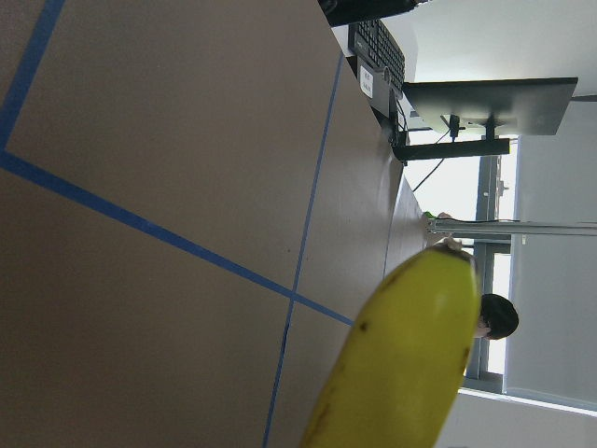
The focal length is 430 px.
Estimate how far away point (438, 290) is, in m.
0.128
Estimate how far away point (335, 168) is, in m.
0.682
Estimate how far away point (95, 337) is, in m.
0.309
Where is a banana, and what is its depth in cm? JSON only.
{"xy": [388, 392], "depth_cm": 12.0}
